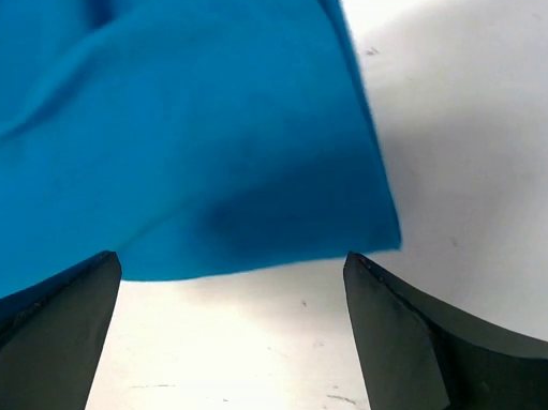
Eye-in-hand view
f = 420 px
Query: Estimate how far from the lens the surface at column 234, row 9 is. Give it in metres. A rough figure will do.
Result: 0.16 meters, roughly.
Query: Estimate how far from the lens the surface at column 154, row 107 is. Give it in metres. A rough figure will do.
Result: 0.18 meters, roughly.
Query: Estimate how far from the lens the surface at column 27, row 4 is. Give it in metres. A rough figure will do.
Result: 0.17 meters, roughly.
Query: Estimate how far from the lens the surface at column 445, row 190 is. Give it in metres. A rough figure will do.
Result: 0.17 meters, roughly.
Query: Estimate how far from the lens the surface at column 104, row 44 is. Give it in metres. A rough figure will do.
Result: 0.17 meters, roughly.
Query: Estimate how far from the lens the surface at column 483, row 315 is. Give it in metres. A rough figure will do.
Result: 0.19 meters, roughly.
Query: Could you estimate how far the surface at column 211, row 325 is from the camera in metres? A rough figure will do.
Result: Maybe 0.23 meters.
